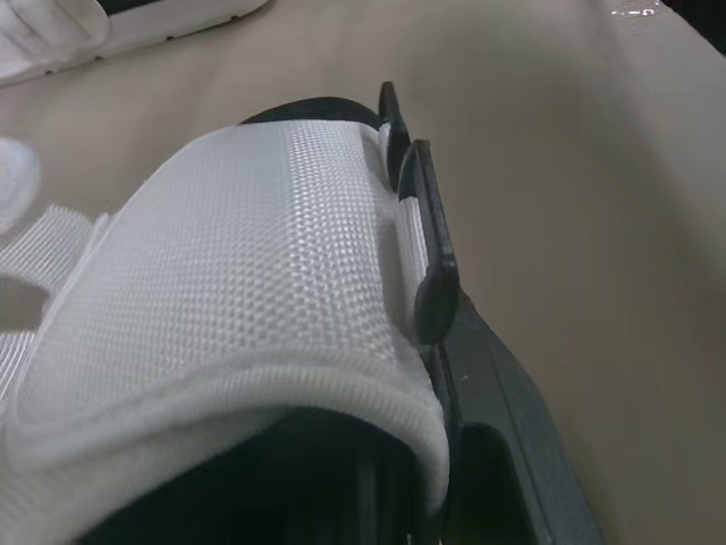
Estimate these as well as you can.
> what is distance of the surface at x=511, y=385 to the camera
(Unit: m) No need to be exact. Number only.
0.06
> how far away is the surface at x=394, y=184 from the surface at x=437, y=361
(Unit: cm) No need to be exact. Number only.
3
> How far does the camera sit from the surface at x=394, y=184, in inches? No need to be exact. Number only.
3
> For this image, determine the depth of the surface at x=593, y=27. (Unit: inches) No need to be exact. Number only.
9
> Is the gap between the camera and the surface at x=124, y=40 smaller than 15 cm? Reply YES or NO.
NO
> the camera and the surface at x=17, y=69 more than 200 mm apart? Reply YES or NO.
YES
